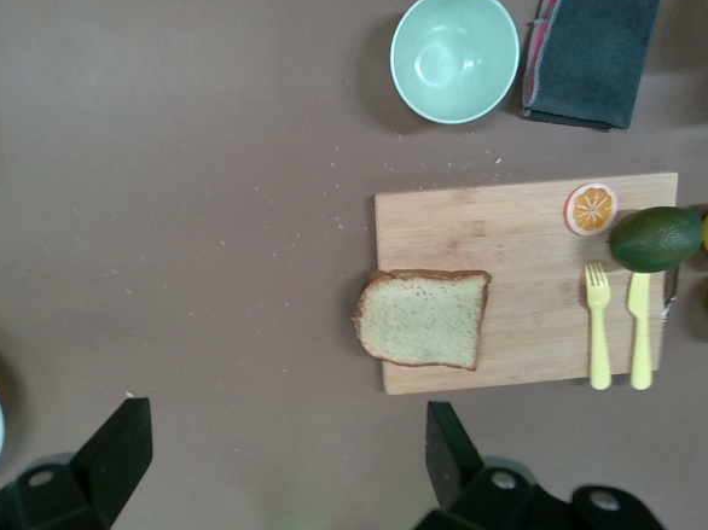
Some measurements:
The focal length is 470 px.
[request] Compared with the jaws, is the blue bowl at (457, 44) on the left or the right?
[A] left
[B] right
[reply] [B] right
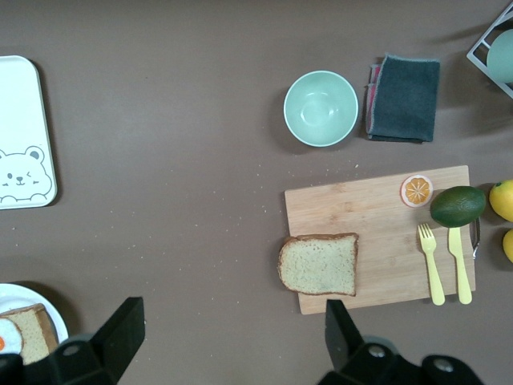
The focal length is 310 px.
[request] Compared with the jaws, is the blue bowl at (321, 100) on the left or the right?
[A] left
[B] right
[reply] [B] right
